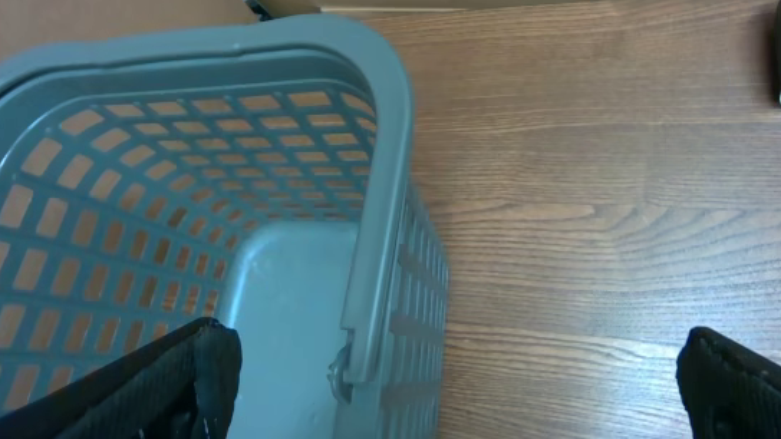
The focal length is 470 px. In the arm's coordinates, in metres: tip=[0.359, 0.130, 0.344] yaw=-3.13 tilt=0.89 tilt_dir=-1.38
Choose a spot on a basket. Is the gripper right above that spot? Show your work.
Basket: pixel (381, 181)
Spot straight below the gripper: (537, 380)
Error right in the image ≈ -0.046 m
Error up in the image ≈ 0.072 m
Image right, in the arm's axes = (cos(yaw), sin(yaw)) = (cos(-3.13), sin(-3.13)) = (-1.000, -0.012)
Image up, in the arm's axes = (-sin(yaw), cos(yaw)) = (0.012, -1.000)
Move = error right × image right + error up × image up = -0.046 × (-1.000, -0.012) + 0.072 × (0.012, -1.000) = (0.047, -0.071) m
Target = tip + move = (0.359, 0.130) + (0.047, -0.071) = (0.406, 0.059) m
Length of the move = √(0.047² + (-0.071)²) = 0.085 m
Lined up (within 0.02 m)? 0.085 ≥ 0.02, so no
